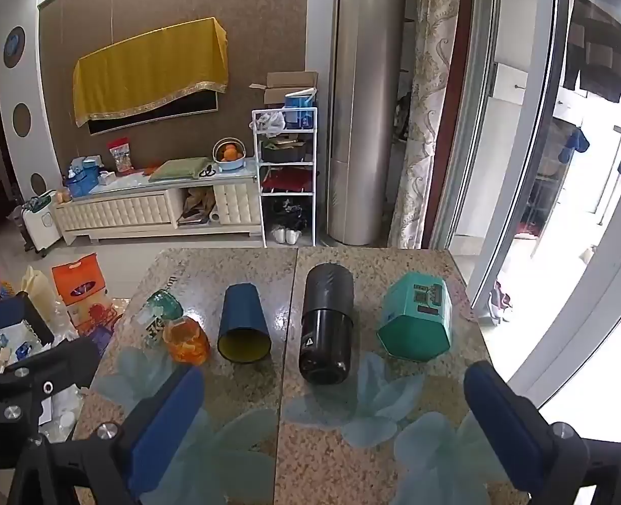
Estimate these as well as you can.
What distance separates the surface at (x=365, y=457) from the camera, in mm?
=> approx. 310 millimetres
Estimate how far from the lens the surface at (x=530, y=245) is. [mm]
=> approx. 1566 millimetres
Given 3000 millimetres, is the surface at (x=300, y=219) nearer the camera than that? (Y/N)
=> Y
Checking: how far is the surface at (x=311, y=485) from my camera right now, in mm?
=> approx. 285 millimetres
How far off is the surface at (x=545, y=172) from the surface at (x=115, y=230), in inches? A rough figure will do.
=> approx. 103 inches
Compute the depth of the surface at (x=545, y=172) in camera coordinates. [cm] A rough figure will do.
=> approx. 127 centimetres
